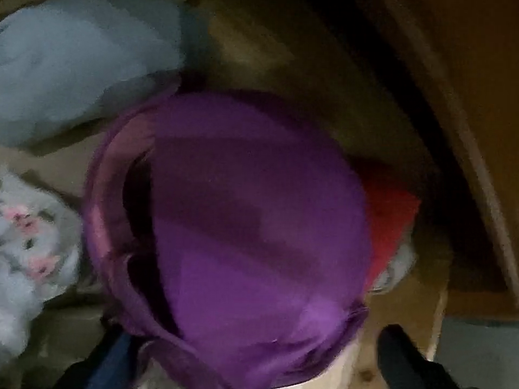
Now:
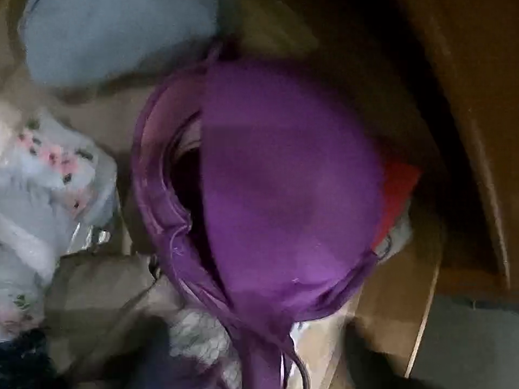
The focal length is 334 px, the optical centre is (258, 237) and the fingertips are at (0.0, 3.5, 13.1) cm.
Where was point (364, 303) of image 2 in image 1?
[368, 334]
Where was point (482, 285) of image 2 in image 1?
[492, 305]
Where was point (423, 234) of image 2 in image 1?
[428, 254]
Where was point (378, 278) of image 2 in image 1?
[381, 310]
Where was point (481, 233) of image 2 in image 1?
[487, 250]
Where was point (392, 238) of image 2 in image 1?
[394, 267]
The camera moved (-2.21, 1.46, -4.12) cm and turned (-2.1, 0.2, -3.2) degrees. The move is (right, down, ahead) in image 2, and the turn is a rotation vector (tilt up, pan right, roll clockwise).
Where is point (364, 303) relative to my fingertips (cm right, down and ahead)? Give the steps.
Match in image 1: (368, 334)
Lens distortion: too large to triangulate
Depth by eye ≈ 31.8 cm
Right of the camera ≈ 10.6 cm
Down from the camera ≈ 6.5 cm
From the fingertips = (right, down, depth) − fingertips = (10.6, 6.5, 31.8) − (0.0, 3.5, 13.1) = (10.6, 3.0, 18.7) cm
Between the fingers? no
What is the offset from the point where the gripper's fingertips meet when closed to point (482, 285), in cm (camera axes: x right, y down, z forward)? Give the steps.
Match in image 1: (492, 305)
Lens distortion: too large to triangulate
Depth by eye ≈ 27.0 cm
Right of the camera ≈ 22.0 cm
Down from the camera ≈ 4.7 cm
From the fingertips = (right, down, depth) − fingertips = (22.0, 4.7, 27.0) − (0.0, 3.5, 13.1) = (22.0, 1.2, 13.9) cm
Between the fingers? no
